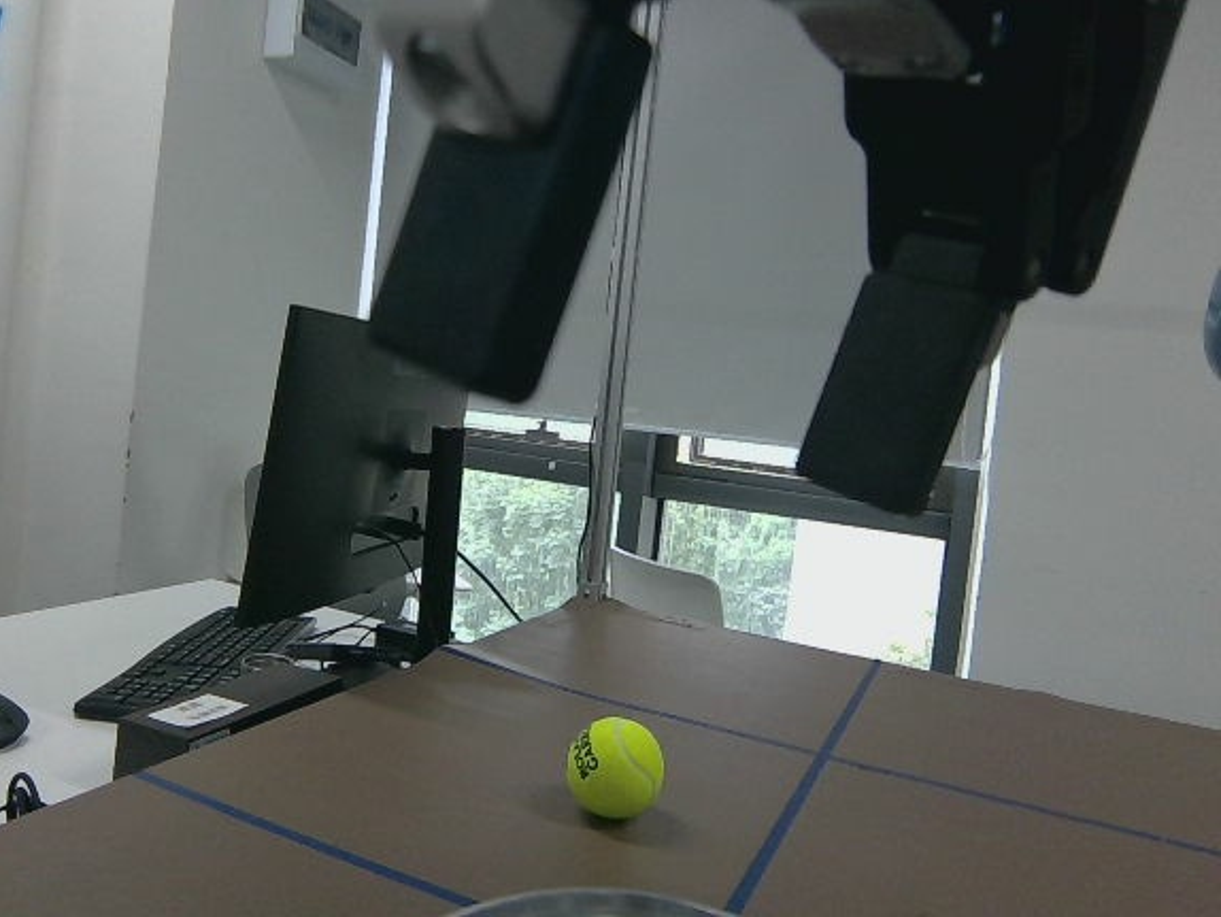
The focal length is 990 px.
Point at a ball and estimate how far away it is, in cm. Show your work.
Location: (613, 756)
Endpoints: (614, 718), (614, 818)
Span in the image = 818 − 718 = 100 px
Physical span ≈ 6.5 cm
Distance from the camera = focal length × physical span / span in the image = 990 × 6.5 / 100 = 64.3 cm
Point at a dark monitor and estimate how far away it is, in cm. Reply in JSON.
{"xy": [358, 492], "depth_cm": 110.5}
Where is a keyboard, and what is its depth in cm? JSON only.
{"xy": [196, 660], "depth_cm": 119.3}
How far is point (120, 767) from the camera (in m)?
0.843
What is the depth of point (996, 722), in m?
1.009
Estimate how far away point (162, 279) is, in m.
2.197
